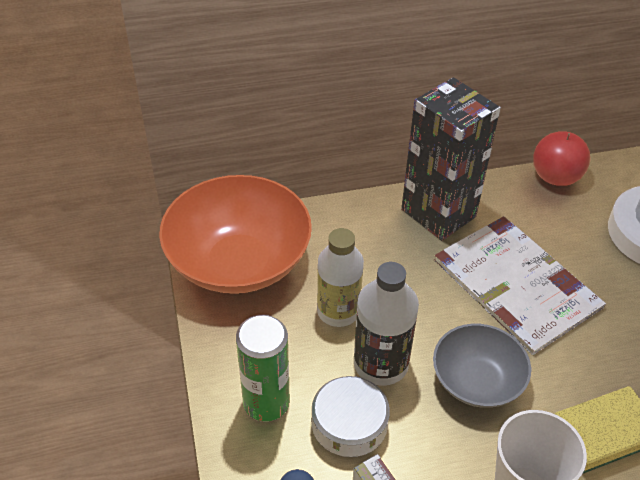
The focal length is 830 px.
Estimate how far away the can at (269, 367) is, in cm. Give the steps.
Physical size ≈ 5.1 cm
Edges: (239, 369), (288, 367)
Size in the image = √((288 − 239)² + (369 − 367)²) = 49 px
Depth = focal length × physical size ÷ size in the image = 830 × 5.1 ÷ 49 = 86.4 cm
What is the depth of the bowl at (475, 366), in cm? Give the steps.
Physical size ≈ 10.8 cm
Edges: (434, 366), (530, 366)
Size in the image = 530 − 434 = 96 px
Depth = focal length × physical size ÷ size in the image = 830 × 10.8 ÷ 96 = 93.4 cm
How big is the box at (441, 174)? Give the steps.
Physical size ≈ 20.6 cm
Edges: (429, 231), (462, 83)
Size in the image = √((462 − 429)² + (231 − 83)²) = 152 px
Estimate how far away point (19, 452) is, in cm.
168.5
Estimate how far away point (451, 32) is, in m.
1.36
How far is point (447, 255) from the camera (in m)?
1.07
